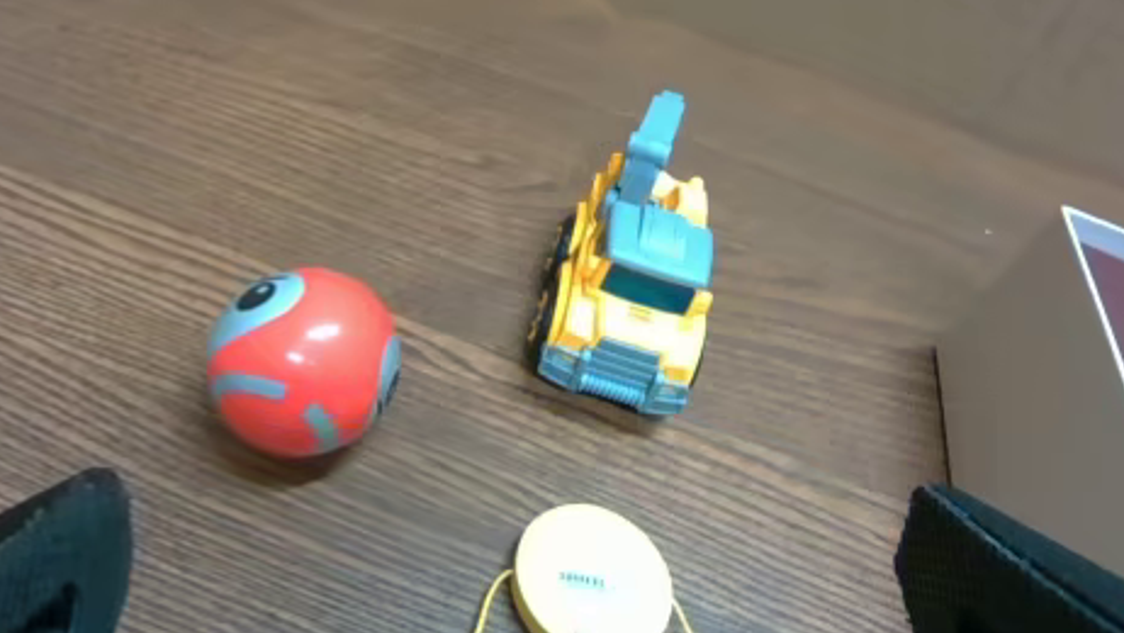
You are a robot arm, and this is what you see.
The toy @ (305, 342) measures 0.054 metres across.
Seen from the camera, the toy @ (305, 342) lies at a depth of 0.224 metres.
